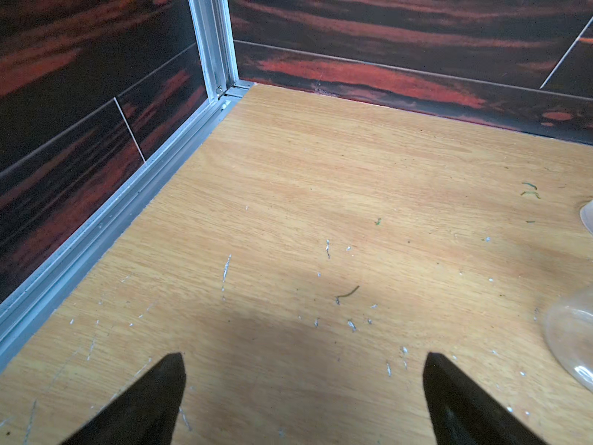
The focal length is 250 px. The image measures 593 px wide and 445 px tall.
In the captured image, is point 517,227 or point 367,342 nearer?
point 367,342

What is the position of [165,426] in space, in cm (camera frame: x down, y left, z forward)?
(6.4, 4.4, 8.3)

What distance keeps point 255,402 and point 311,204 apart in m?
0.160

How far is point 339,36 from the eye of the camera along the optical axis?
33.3 centimetres

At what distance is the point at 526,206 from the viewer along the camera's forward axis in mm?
256

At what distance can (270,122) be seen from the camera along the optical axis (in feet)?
1.120

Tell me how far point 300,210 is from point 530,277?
0.664ft

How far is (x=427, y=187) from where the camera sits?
269 mm

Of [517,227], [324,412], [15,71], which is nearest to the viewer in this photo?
[324,412]

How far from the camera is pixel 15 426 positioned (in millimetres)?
139

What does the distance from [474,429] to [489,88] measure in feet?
1.299

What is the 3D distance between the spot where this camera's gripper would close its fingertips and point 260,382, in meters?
0.077

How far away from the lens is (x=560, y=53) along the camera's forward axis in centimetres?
28.4

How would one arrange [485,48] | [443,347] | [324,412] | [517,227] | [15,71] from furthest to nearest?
[485,48], [517,227], [15,71], [443,347], [324,412]

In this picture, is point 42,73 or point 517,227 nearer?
point 42,73

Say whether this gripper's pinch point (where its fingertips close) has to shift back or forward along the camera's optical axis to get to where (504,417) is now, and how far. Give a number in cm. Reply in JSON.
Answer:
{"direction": "back", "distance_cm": 3.1}

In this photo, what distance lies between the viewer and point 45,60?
0.692 feet

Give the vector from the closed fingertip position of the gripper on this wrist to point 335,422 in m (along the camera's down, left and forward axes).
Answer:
(0.057, -0.021, 0.048)

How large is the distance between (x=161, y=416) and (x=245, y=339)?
0.090 metres

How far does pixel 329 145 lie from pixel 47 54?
27.1 centimetres

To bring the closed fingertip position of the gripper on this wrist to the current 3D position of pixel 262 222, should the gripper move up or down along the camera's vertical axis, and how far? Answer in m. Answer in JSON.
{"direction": "up", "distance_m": 0.051}

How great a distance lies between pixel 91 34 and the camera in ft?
0.787

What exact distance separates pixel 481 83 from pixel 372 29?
0.158 meters

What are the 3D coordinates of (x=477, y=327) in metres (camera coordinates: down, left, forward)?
(0.072, -0.132, 0.179)

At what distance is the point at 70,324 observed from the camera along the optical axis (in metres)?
0.174

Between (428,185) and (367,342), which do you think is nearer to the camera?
(367,342)

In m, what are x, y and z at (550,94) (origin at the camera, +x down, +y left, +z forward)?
(-0.152, -0.322, 0.314)
